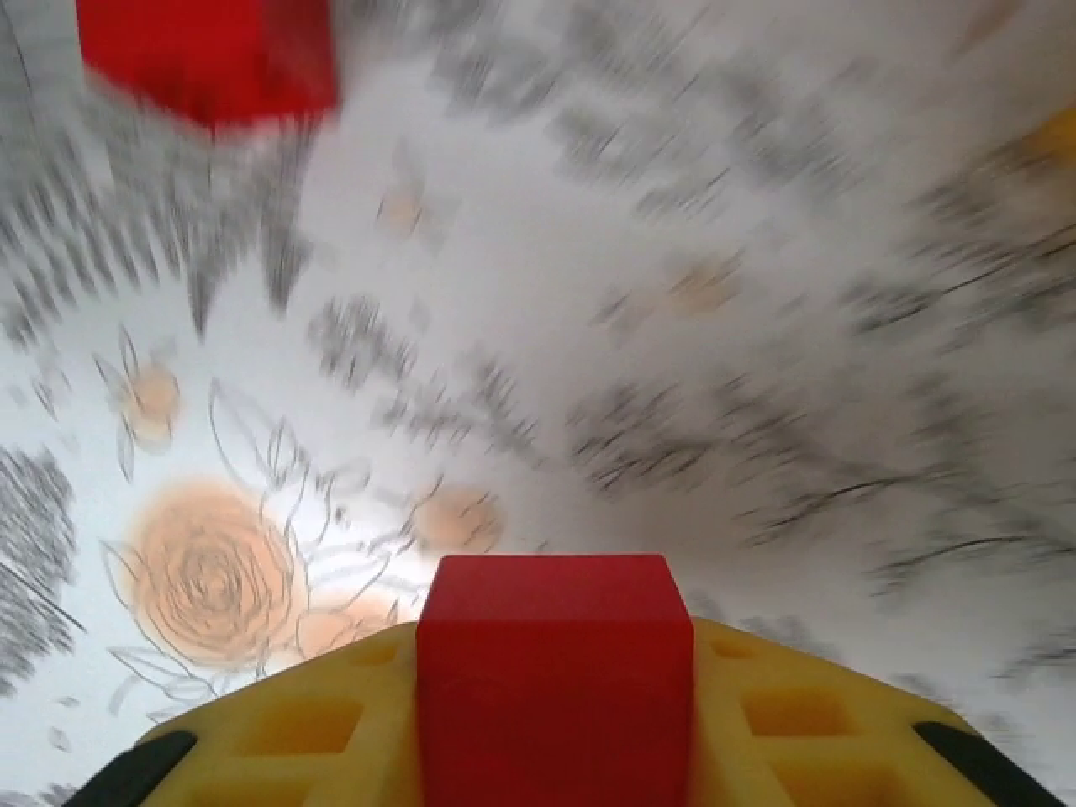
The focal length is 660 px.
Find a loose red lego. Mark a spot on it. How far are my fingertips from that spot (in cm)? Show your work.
Where the fingertips would meet: pixel (551, 653), depth ≈ 9.3 cm
Loose red lego: pixel (210, 61), depth ≈ 10.6 cm
Ahead = object depth − fingertip depth = 10.6 − 9.3 = 1.3 cm
Right of the fingertips ≈ -5.6 cm
Down from the fingertips ≈ -9.2 cm
Straight-line distance = √(ahead² + right² + down²) = √(1.3² + (-5.6)² + (-9.2)²) = 10.8 cm
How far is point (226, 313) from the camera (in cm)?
14.1
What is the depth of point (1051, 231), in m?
0.123
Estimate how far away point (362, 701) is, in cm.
7.0
